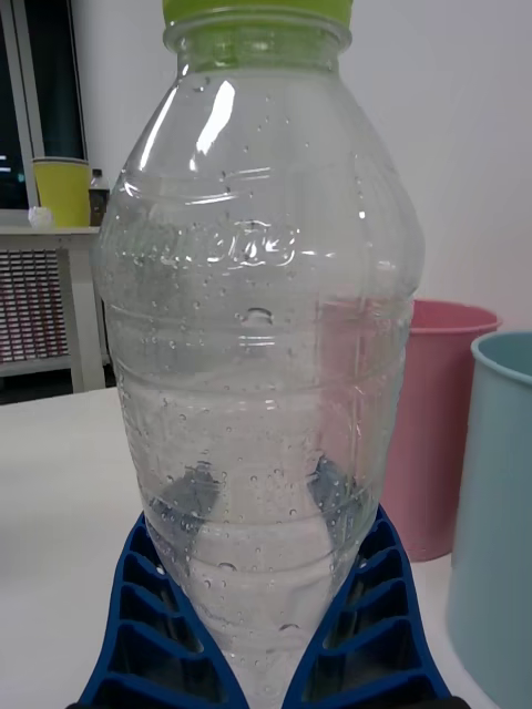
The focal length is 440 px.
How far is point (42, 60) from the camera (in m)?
3.001
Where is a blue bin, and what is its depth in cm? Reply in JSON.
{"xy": [490, 602], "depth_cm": 27.1}
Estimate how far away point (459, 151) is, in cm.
49.1
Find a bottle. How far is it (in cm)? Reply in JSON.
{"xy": [99, 193], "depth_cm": 141.3}
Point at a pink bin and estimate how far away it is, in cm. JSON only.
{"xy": [423, 473], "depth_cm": 37.3}
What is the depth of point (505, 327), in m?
0.472
